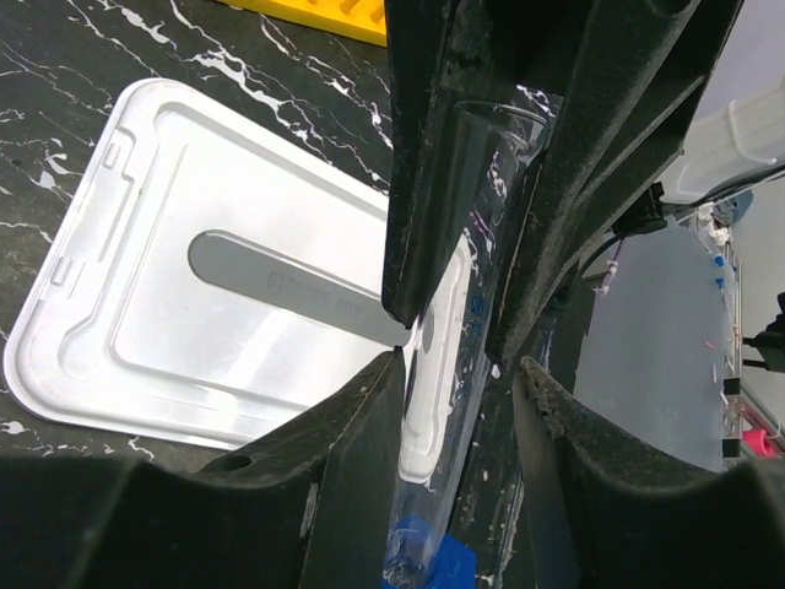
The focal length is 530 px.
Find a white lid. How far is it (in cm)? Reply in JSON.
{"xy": [153, 352], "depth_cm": 29.1}
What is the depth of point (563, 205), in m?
0.10
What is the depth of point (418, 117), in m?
0.10
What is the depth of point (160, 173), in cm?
31.4
